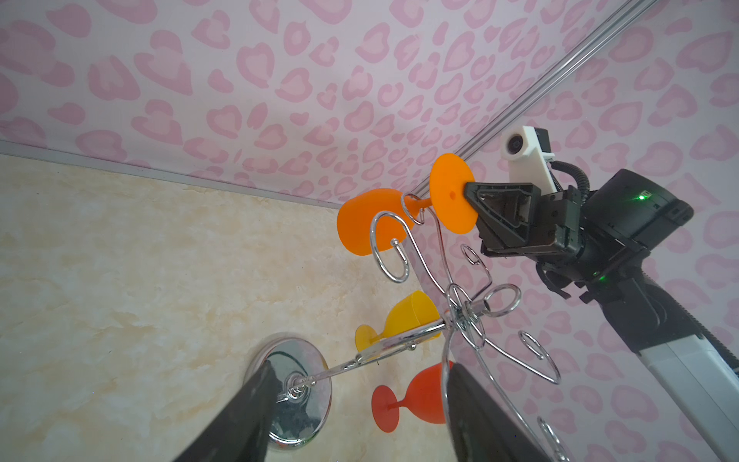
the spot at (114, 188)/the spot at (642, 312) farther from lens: the spot at (114, 188)
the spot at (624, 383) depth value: 58 cm
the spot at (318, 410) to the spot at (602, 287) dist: 41 cm
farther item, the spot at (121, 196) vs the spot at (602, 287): the spot at (121, 196)
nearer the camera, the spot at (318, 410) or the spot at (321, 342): the spot at (318, 410)
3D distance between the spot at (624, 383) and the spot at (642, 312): 51 cm
